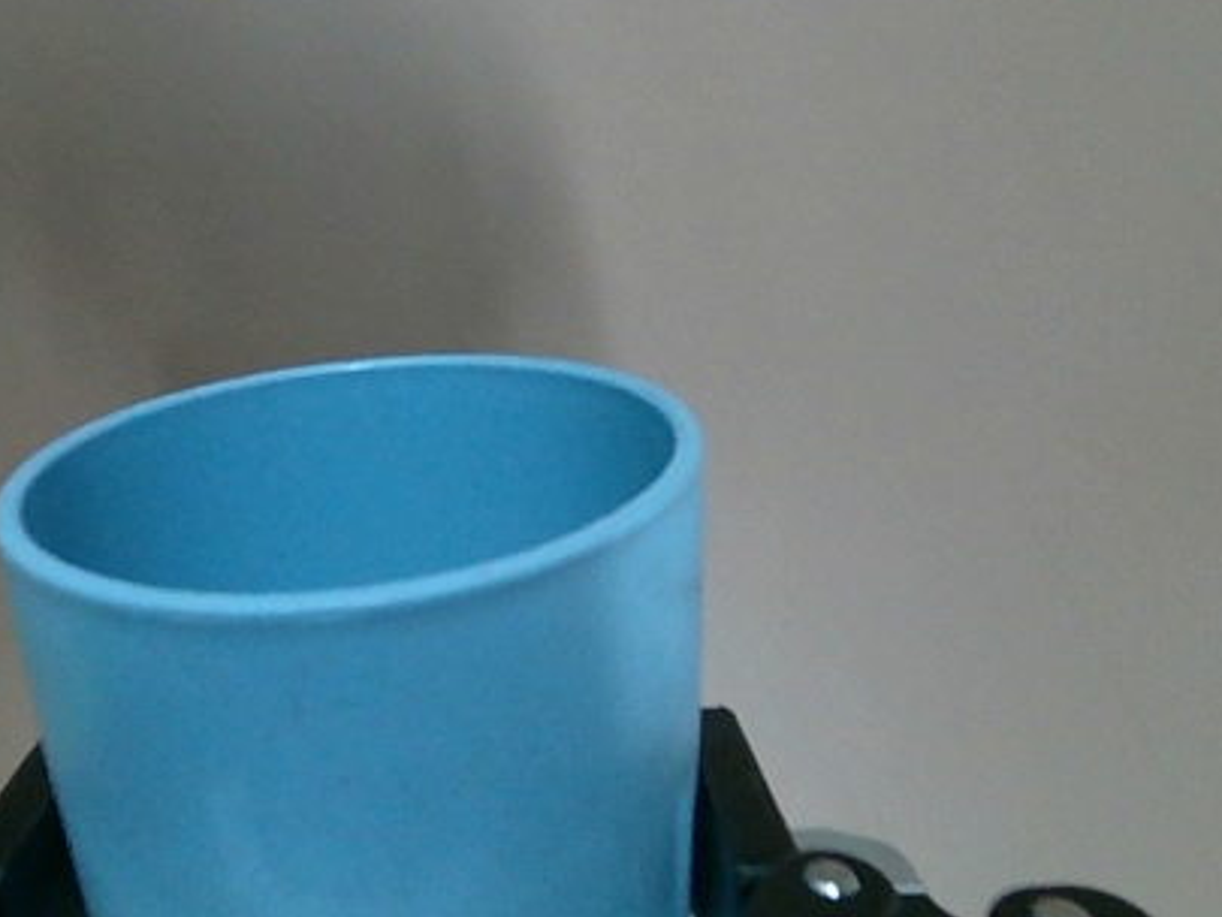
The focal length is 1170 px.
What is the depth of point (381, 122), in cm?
27.0
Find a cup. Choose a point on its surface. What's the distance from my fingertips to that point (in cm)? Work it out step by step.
Where the fingertips would meet: pixel (401, 794), depth ≈ 16.4 cm
Cup: pixel (360, 619), depth ≈ 10.4 cm
Ahead = object depth − fingertip depth = 10.4 − 16.4 = -6.0 cm
Right of the fingertips ≈ 0.0 cm
Down from the fingertips ≈ -3.8 cm
Straight-line distance = √(ahead² + right² + down²) = √((-6.0)² + 0.0² + (-3.8)²) = 7.1 cm
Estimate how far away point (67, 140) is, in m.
0.270
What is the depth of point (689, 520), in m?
0.135
